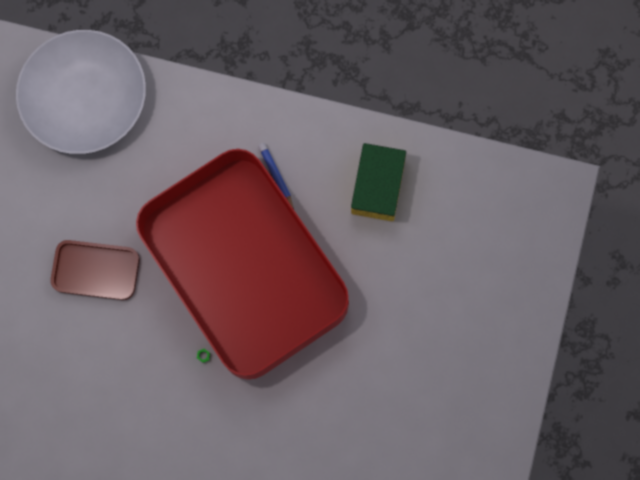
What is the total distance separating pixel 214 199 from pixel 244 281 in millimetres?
119

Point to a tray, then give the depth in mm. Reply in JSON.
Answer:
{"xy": [95, 270], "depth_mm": 1640}

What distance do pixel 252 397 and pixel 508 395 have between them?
1.081ft

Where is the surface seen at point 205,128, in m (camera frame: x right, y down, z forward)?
(-0.155, -0.151, 1.682)

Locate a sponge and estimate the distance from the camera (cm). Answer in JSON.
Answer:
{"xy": [378, 182], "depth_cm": 162.0}

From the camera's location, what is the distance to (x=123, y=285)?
64.37 inches

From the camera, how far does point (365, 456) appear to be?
62.29 inches

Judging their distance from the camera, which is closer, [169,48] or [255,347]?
[255,347]

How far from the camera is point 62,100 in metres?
1.69

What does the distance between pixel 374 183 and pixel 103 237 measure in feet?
1.21

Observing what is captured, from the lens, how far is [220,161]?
1.64 meters

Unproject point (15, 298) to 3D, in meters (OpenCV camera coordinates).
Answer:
(-0.402, 0.077, 1.638)

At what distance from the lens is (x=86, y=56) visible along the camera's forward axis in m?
1.70

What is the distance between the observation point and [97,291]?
5.361ft

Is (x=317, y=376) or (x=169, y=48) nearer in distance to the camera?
(x=317, y=376)

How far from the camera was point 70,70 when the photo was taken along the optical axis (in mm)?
1700

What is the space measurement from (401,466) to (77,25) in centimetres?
143.7

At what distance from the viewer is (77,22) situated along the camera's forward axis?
2.64 m
